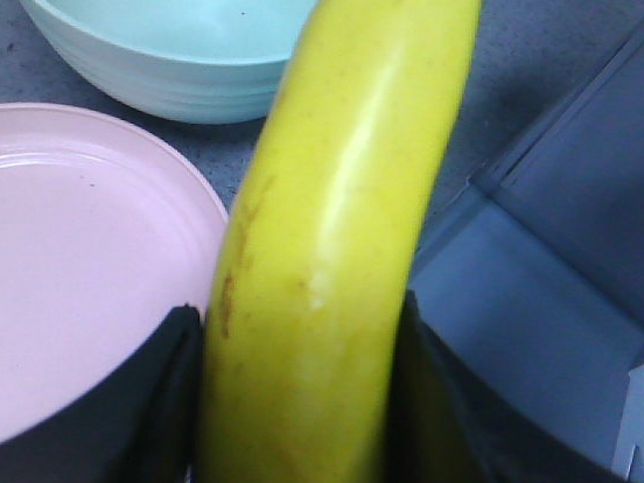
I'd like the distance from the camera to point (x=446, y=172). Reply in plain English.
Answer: It's roughly 35.5 centimetres from the lens.
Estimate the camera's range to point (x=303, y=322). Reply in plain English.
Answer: The depth is 10.2 centimetres.
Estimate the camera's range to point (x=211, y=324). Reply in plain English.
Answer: The camera is 11.1 centimetres from point (x=211, y=324).
